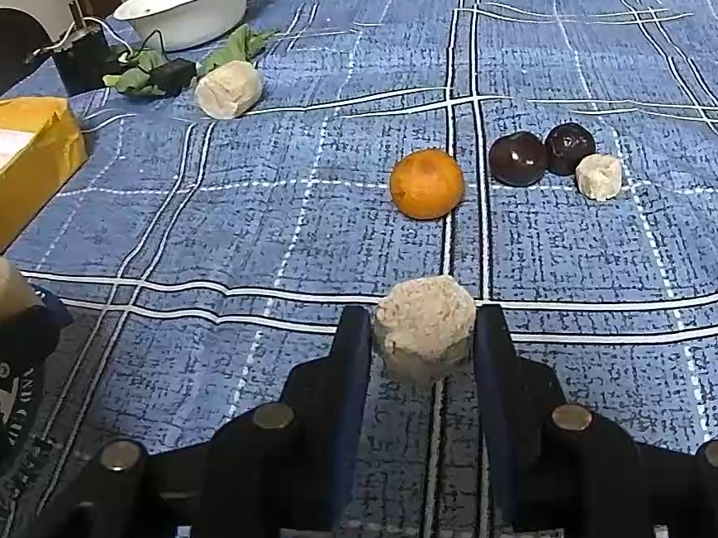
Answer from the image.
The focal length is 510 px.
Suppose a camera move to centre the white bowl at pixel <192, 8> is too small. Which side of centre will the white bowl at pixel <192, 8> still be on, left or right?

Left.

If the robot grabbed at the view's centre and missed the white bowl at pixel <192, 8>, which way should the next attempt move, right or left?

Left.

